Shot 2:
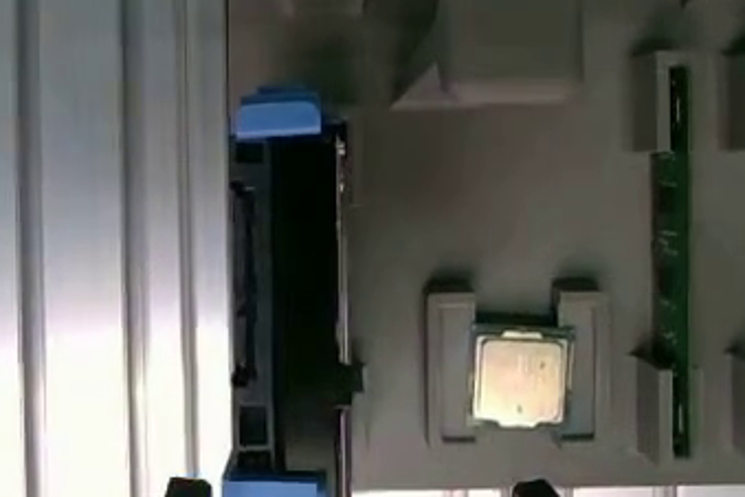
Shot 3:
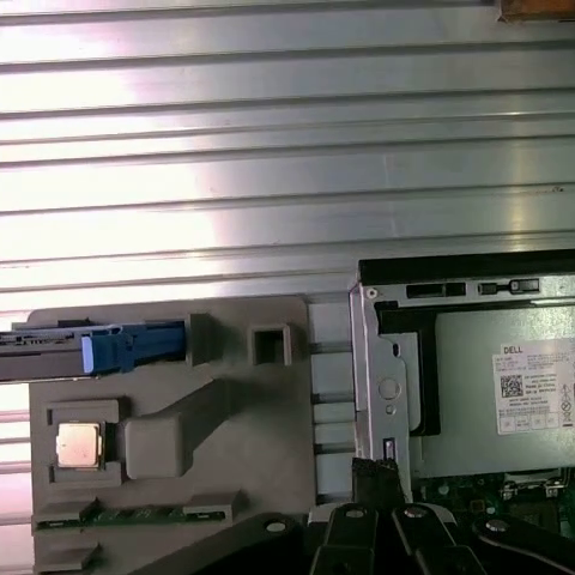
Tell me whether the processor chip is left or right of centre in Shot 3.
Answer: left
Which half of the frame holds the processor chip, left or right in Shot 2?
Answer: right
